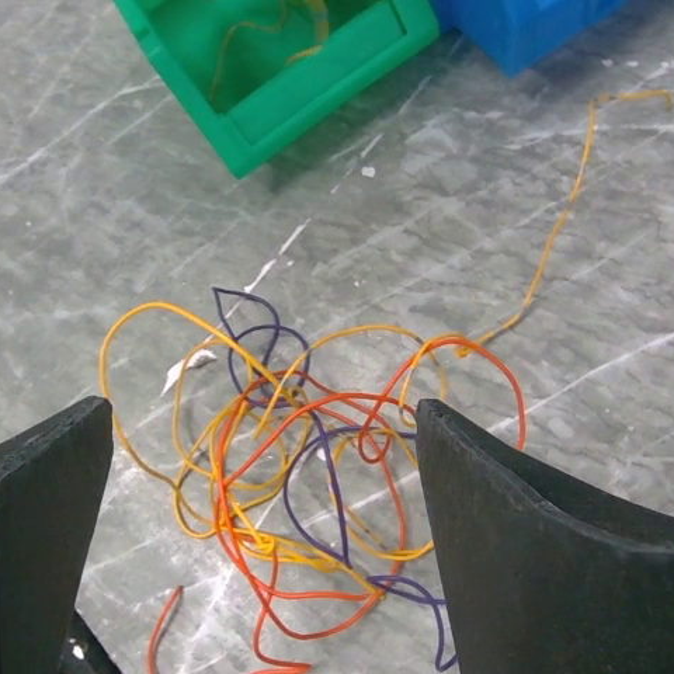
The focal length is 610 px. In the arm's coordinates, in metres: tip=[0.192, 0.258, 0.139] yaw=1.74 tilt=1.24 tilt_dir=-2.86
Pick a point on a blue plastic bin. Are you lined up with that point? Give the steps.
Blue plastic bin: at (518, 28)
Where the gripper would land if lowered straight down: (367, 474)
Offset right in the picture ≈ 0.083 m
Offset up in the picture ≈ 0.169 m
Picture right, in the arm's axes = (cos(yaw), sin(yaw)) = (cos(1.74), sin(1.74)) = (-0.168, 0.986)
Picture up, in the arm's axes = (-sin(yaw), cos(yaw)) = (-0.986, -0.168)
Move = offset right · picture right + offset up · picture up = 0.083 · (-0.168, 0.986) + 0.169 · (-0.986, -0.168) = (-0.181, 0.053) m
Goal = tip + move = (0.192, 0.258) + (-0.181, 0.053) = (0.011, 0.311) m
Distance to move = √((-0.181)² + 0.053²) = 0.189 m
Lined up (within 0.02 m)? 0.189 ≥ 0.02, so no
